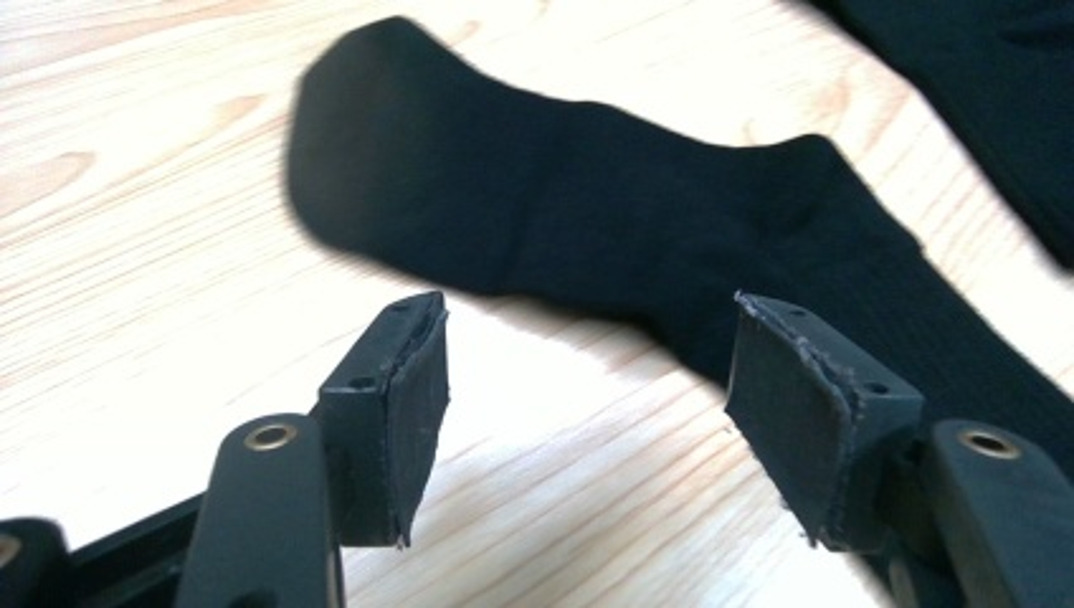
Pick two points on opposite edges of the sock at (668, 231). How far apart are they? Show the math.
True span ≈ 20.3 cm
Opposite edges: (292, 126), (980, 319)
Span in pixels = √((980 - 292)² + (319 - 126)²) = 715 px
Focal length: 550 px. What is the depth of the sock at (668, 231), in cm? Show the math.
Distance from the camera = focal length · true span / span in pixels = 550 · 20.3 / 715 = 15.6 cm
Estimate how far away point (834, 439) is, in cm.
7.0
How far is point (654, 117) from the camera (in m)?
0.186
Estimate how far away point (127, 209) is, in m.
0.151
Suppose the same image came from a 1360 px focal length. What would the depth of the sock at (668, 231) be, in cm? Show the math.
Distance from the camera = focal length · true span / span in pixels = 1360 · 20.3 / 715 = 38.6 cm
